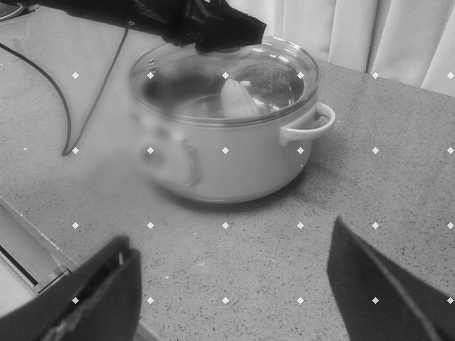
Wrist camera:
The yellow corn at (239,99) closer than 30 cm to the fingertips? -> no
